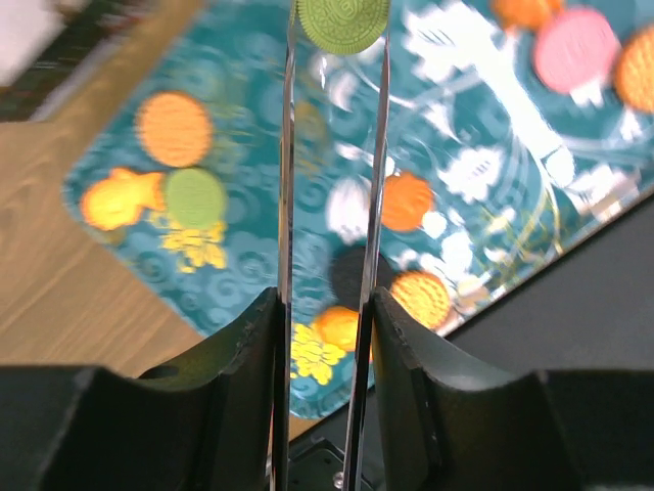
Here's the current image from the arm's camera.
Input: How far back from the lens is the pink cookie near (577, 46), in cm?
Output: It's roughly 23.4 cm from the lens.
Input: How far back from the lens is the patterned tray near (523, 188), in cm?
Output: It's roughly 27.0 cm from the lens.
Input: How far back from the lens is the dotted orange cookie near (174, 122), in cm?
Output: It's roughly 26.0 cm from the lens.
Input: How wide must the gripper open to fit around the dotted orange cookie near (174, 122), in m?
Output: That'd be about 0.050 m.
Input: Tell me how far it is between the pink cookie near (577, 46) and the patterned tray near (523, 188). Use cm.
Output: ~8.8 cm
